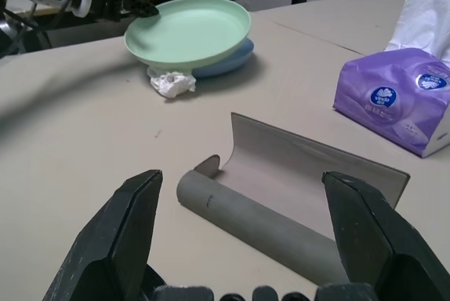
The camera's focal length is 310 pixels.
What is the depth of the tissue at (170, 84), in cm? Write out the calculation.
Physical span ≈ 6.2 cm
Edge pixels: (150, 81), (194, 88)
Span in pixels = sqrt((194 - 150)^2 + (88 - 81)^2) = 45 px
Distance = focal length * physical span / span in pixels = 310 * 6.2 / 45 = 42.7 cm
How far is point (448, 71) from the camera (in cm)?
29.3
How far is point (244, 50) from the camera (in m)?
0.484
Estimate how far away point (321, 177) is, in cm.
26.5
